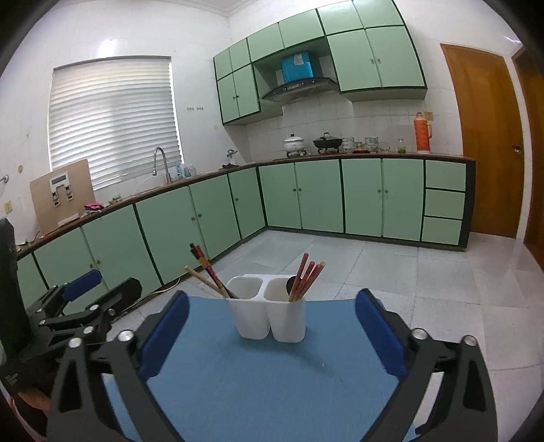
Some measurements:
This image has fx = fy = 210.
Point (x=258, y=388) has a depth from the camera of 0.28 m.
Between point (x=228, y=261) and point (x=293, y=129), the greater distance from the camera belongs to point (x=293, y=129).
When point (x=414, y=157) and point (x=300, y=232) are compared by camera distance, the farther is point (x=300, y=232).
The distance from the camera to point (x=326, y=333) is 0.38 m.
